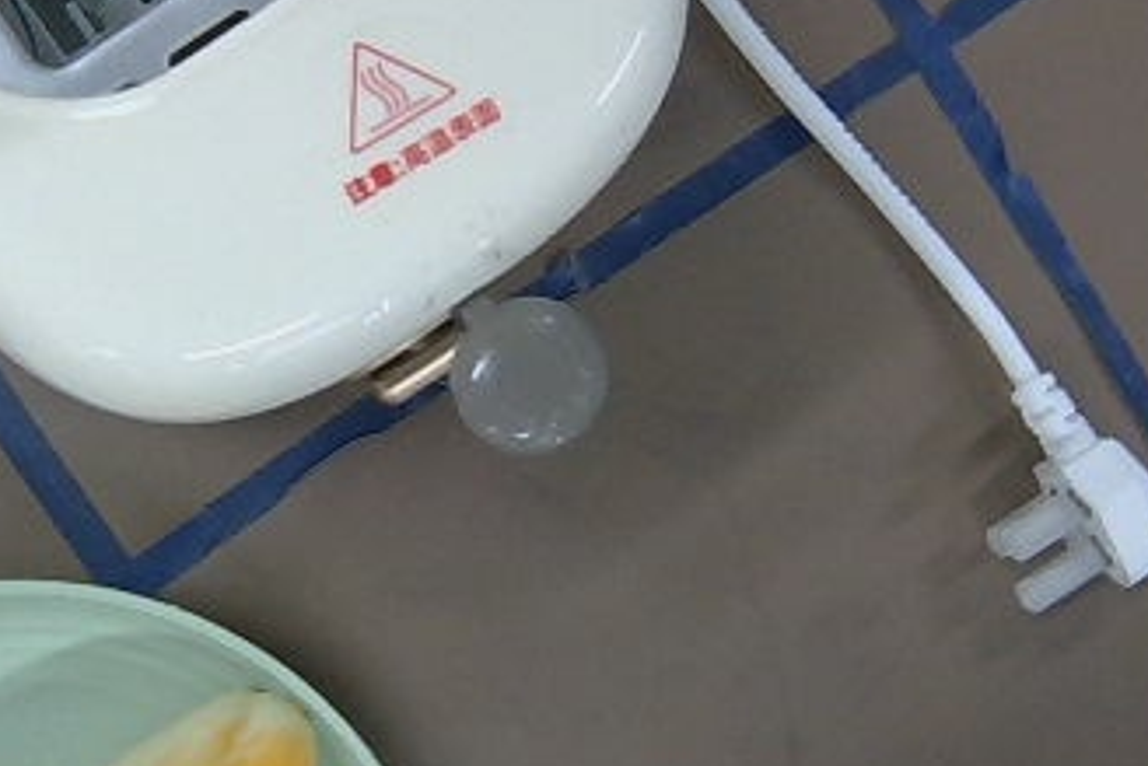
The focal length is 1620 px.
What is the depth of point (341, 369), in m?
0.244
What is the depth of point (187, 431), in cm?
38.7
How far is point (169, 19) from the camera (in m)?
0.233
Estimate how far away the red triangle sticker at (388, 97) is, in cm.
23.8
